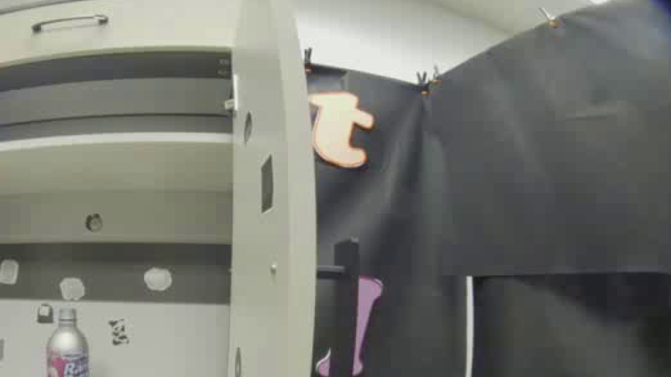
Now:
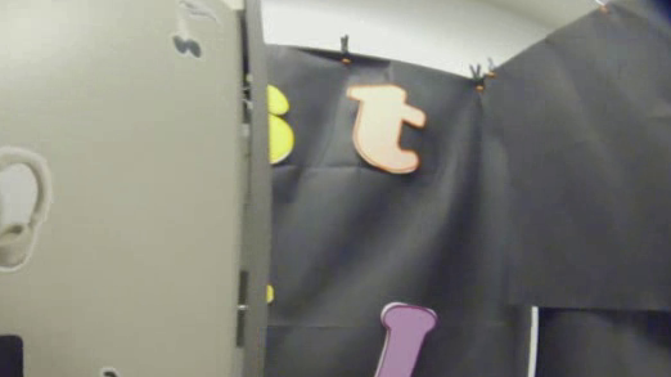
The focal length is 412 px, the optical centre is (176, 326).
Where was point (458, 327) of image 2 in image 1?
[402, 295]
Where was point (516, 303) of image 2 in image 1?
[451, 273]
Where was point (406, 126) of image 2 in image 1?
[357, 128]
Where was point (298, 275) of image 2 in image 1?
hidden
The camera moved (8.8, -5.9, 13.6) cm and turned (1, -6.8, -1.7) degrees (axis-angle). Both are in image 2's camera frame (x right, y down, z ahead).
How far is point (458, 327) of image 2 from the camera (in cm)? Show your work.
Same point in image 1: (402, 295)
Lens distortion: too large to triangulate
Depth by eye ≈ 73.2 cm
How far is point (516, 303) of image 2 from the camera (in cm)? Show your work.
Same point in image 1: (451, 273)
Lens distortion: too large to triangulate
Depth by eye ≈ 66.0 cm
